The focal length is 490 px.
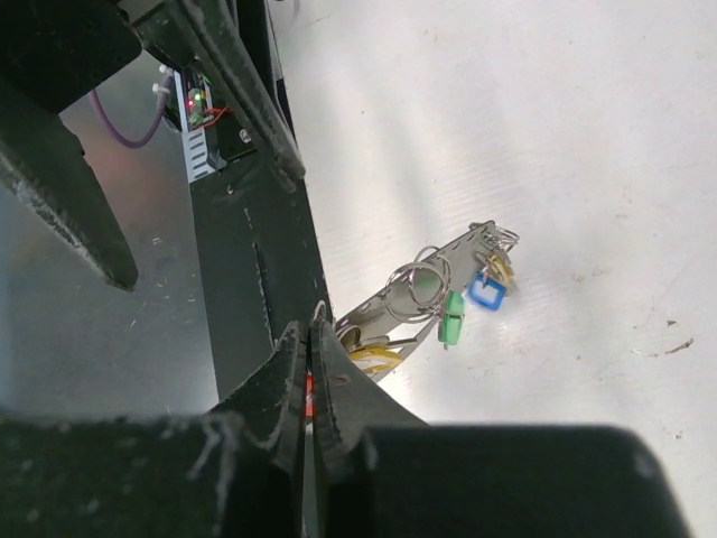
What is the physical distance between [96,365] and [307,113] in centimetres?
34.4

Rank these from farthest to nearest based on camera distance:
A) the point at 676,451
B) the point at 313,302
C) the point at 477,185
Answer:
the point at 313,302, the point at 477,185, the point at 676,451

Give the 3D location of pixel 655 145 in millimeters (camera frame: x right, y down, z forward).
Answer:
(207, -87, 357)

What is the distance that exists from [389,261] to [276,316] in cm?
11.4

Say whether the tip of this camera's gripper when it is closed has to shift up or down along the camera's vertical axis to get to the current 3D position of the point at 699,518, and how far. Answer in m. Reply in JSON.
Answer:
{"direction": "down", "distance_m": 0.135}

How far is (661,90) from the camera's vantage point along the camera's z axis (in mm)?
361

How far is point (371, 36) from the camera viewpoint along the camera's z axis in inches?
17.52

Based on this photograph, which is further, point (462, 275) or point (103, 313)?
point (103, 313)

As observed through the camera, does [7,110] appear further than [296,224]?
No

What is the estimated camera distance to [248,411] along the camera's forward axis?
7.8 centimetres

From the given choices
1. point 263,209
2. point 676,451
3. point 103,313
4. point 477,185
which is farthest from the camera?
point 103,313

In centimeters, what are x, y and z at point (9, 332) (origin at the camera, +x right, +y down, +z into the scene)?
(-42.6, 7.7, 55.0)

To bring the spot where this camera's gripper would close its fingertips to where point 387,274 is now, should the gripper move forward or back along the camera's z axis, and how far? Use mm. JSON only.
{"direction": "forward", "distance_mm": 256}

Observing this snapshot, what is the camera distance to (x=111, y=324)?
1.628 ft

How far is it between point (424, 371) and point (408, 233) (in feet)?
0.366

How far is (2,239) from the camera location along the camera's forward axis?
57.9 centimetres

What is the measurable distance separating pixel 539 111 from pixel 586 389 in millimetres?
209

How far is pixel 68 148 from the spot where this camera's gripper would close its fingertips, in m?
0.100

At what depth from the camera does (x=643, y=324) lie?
0.341 m

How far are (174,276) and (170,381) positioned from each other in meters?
0.105

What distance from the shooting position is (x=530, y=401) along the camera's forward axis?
1.166 feet

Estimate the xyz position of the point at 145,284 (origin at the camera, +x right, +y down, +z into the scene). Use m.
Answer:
(-0.225, 0.016, 0.489)

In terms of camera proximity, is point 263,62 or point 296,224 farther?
point 263,62

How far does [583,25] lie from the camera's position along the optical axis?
0.386 metres

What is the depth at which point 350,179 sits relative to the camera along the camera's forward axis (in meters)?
0.429

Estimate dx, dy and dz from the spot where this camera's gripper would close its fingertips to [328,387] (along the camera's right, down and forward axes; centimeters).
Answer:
(0.9, 0.4, -5.6)

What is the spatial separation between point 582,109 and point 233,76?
1.088 ft
